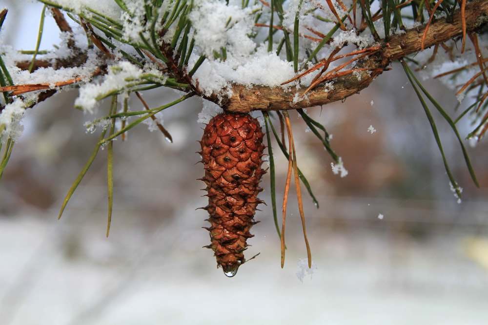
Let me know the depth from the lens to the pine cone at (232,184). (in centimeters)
~15.0 cm

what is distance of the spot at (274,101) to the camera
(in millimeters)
~146 mm

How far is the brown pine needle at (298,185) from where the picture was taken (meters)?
~0.158 m

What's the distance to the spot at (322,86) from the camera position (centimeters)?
~14.6 cm

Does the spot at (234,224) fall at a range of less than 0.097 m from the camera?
no

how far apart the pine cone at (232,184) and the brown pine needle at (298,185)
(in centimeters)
~2.4 cm

